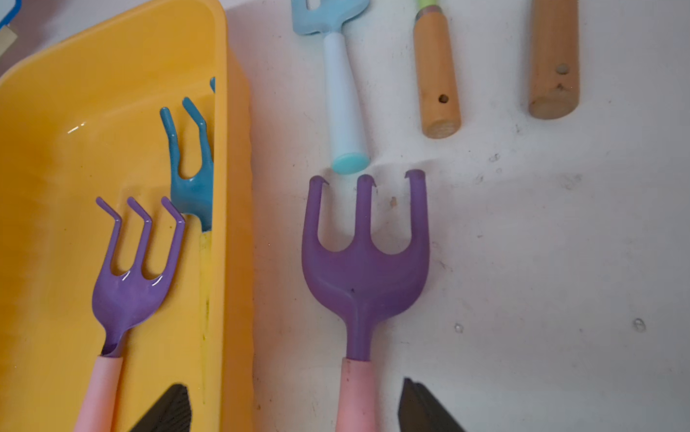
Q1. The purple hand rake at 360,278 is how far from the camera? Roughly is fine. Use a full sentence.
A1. The distance from the camera to the purple hand rake at 360,278 comes out to 183 mm.

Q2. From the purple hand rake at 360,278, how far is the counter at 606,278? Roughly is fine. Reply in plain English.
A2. Straight-line distance, the purple hand rake at 360,278 to the counter at 606,278: 125 mm.

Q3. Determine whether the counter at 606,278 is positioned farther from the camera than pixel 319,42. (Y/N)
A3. N.

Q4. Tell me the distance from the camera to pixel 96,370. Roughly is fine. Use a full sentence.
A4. As far as I can tell, pixel 96,370 is 207 mm from the camera.

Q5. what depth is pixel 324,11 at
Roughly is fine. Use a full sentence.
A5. From where the picture was taken, pixel 324,11 is about 269 mm away.

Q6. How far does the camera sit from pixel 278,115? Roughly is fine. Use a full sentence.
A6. As far as I can tell, pixel 278,115 is 258 mm from the camera.

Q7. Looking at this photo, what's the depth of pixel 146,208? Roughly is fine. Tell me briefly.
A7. The range from the camera to pixel 146,208 is 255 mm.

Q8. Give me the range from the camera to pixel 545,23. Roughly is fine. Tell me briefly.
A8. Pixel 545,23 is at a depth of 215 mm.

